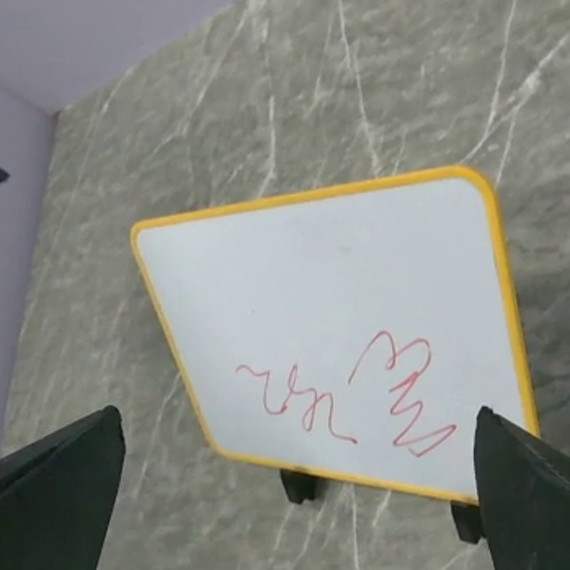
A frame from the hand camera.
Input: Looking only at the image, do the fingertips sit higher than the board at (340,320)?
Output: no
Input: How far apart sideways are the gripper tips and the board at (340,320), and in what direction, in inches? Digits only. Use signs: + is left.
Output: -0.7
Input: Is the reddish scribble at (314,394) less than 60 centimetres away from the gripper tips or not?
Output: yes
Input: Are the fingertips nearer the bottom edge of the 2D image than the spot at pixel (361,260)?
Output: yes
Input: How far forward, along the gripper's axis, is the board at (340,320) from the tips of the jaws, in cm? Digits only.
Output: 19.1
